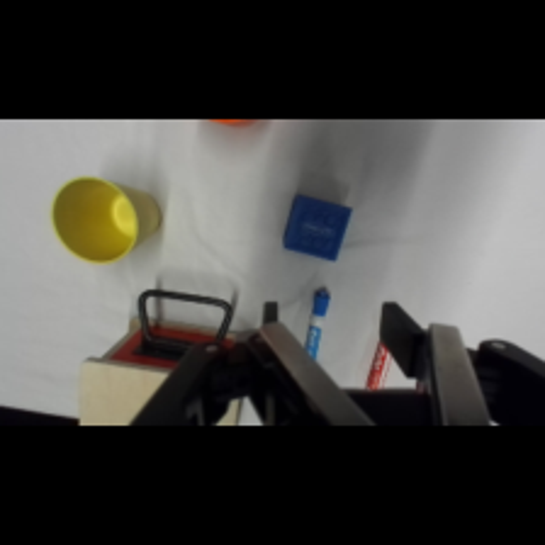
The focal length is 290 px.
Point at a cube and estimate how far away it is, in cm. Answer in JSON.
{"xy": [317, 227], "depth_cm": 28.3}
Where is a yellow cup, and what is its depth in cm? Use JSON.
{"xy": [100, 220], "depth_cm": 32.1}
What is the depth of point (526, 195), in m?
0.32
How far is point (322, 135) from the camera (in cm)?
31.1
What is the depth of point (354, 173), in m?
0.32
